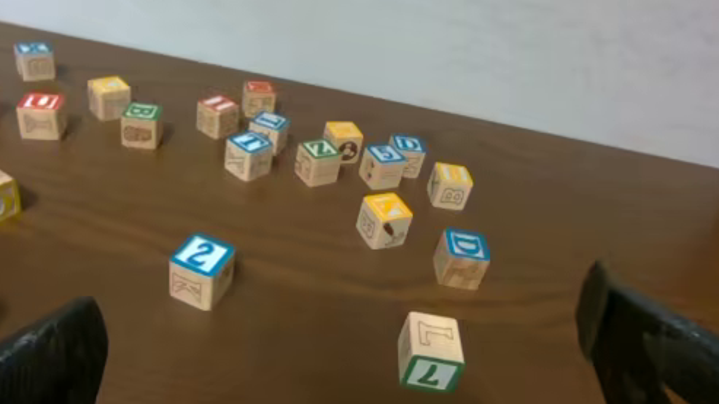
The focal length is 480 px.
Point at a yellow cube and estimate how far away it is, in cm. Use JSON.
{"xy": [385, 218], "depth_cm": 35.3}
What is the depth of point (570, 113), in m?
0.61
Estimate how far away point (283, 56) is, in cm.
60.0
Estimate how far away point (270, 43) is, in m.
0.59
